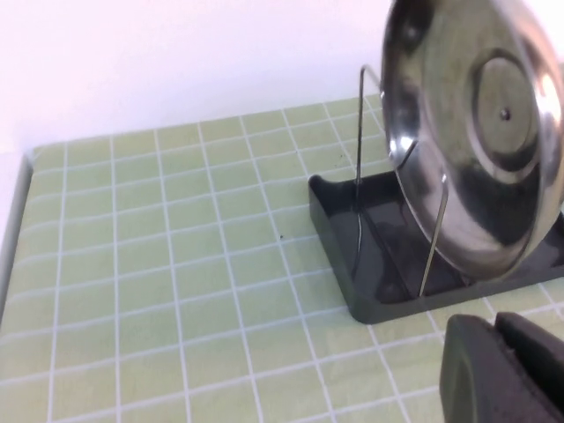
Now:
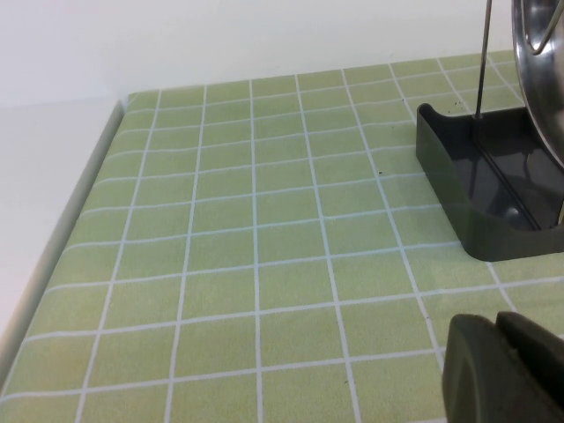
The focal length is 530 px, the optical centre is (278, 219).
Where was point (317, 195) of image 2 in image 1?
[228, 263]
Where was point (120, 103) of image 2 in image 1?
[26, 158]
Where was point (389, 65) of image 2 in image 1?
[283, 111]
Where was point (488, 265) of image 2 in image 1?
[369, 328]
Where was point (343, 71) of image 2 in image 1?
[241, 119]
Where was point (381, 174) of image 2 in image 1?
[282, 238]
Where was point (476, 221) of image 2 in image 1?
[357, 299]
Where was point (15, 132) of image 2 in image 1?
out of view
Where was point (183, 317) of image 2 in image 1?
[122, 403]
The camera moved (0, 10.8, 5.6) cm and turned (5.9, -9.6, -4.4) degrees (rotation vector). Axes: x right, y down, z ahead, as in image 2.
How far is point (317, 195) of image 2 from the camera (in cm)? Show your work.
Match in image 1: (228, 263)
Lens distortion: small
Corrected for the turn = (228, 263) rotated by (-5.9, 9.6, 4.4) degrees = (312, 318)
Disparity in y = 318 - 195 = 123 px
Pixels from centre = 318 - 219 = 99 px
Depth = (focal length * move down - pixels from centre * move ahead) / disparity = (530 * 10.8 - 99 * 5.6) / 123 = (5724 - 554.4) / 123 = 5169.6 / 123 = 42.0 cm
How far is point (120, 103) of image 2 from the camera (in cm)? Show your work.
Match in image 1: (26, 158)
Lens distortion: small
Corrected for the turn = (26, 158) rotated by (-5.9, 9.6, 4.4) degrees = (132, 200)
Disparity in y = 200 - 103 = 97 px
Pixels from centre = 200 - 219 = -19 px
Depth = (focal length * move down - pixels from centre * move ahead) / disparity = (530 * 10.8 - (-19) * 5.6) / 97 = (5724 - (-106.4)) / 97 = 5830.4 / 97 = 60.1 cm
